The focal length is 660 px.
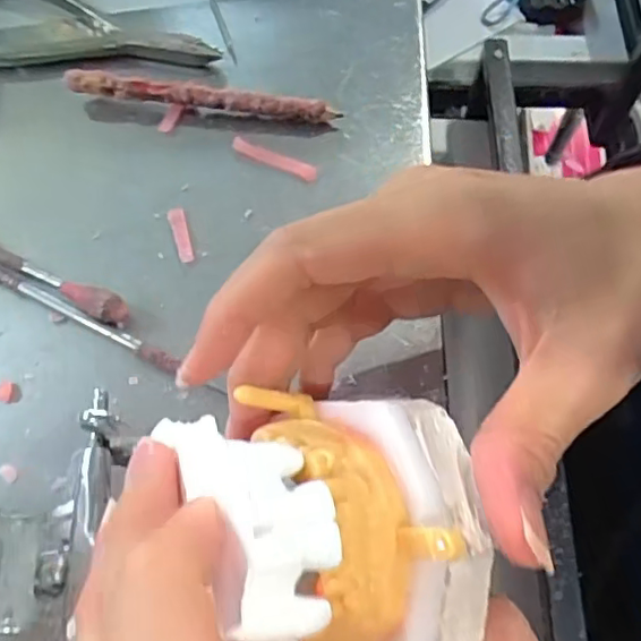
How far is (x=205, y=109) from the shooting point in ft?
0.956

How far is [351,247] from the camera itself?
0.161 metres

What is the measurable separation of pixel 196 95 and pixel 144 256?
7.9 cm

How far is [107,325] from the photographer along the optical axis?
245 millimetres

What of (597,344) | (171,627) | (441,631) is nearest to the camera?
(171,627)

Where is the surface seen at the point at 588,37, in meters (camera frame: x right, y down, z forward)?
(0.210, -0.222, 0.514)

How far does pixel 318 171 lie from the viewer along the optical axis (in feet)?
0.926

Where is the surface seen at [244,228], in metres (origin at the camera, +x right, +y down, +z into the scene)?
(-0.031, -0.038, 0.268)

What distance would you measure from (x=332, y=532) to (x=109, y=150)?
218 mm

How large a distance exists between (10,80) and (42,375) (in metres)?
0.159

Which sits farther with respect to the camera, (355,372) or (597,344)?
(355,372)

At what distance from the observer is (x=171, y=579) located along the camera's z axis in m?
0.095

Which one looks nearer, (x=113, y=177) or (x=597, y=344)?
(x=597, y=344)

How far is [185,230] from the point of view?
0.267 m

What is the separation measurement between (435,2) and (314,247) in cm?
43.7

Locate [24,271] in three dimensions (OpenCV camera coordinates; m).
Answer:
(-0.115, -0.019, 0.255)

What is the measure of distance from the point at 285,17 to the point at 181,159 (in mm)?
99

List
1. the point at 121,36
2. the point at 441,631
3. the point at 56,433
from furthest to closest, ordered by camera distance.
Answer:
1. the point at 121,36
2. the point at 56,433
3. the point at 441,631

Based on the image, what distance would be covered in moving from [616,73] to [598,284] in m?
0.419

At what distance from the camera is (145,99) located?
29.1 cm

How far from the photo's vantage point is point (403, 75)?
0.307m

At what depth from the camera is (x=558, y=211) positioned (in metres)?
0.168
